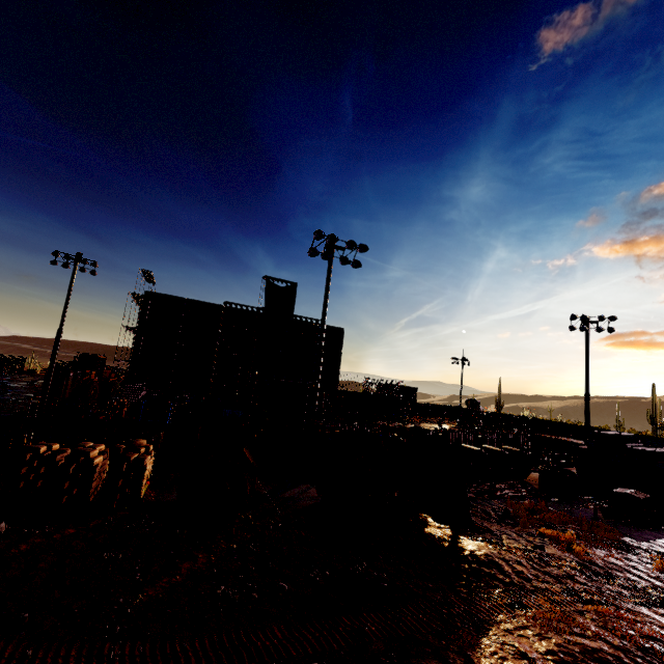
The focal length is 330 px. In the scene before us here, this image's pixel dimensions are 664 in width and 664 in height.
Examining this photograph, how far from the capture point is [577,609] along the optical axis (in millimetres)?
7523

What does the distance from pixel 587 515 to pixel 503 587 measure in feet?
31.9

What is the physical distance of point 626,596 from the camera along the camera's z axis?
8.26 metres

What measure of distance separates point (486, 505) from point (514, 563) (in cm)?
531

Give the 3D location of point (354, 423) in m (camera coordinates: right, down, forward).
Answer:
(2.51, 10.34, 37.38)

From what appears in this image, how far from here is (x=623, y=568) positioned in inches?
386

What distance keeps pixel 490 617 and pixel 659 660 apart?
2.88 m

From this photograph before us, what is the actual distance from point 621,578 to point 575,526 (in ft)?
13.7

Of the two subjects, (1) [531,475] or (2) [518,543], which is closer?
(2) [518,543]

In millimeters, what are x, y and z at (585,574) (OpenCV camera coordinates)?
(6906, 6596, 9039)

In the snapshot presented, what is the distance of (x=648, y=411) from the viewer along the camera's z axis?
5034 centimetres

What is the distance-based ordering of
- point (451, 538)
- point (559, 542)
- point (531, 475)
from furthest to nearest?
point (531, 475), point (559, 542), point (451, 538)

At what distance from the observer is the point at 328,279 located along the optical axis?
1623cm

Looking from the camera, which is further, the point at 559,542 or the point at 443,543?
the point at 559,542

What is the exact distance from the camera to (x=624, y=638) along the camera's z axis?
6590mm

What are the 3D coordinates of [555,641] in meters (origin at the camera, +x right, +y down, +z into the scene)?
(4.26, 5.90, 6.32)

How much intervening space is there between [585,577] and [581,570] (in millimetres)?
236

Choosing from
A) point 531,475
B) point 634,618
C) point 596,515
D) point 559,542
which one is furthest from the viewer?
point 531,475

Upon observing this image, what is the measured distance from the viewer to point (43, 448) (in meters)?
10.5

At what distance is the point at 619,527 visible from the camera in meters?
13.3

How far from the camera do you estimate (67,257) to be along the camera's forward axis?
2373 centimetres

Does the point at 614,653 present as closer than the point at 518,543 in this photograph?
Yes

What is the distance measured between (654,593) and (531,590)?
3504mm
